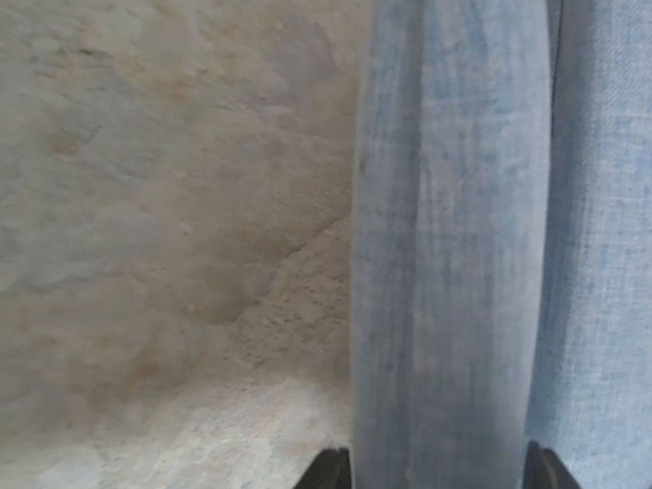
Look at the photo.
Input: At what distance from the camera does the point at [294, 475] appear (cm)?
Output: 13.4 cm
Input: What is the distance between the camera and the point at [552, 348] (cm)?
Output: 9.5 cm
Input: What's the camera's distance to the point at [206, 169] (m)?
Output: 0.108 m
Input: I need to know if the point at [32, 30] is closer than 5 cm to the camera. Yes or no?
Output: no
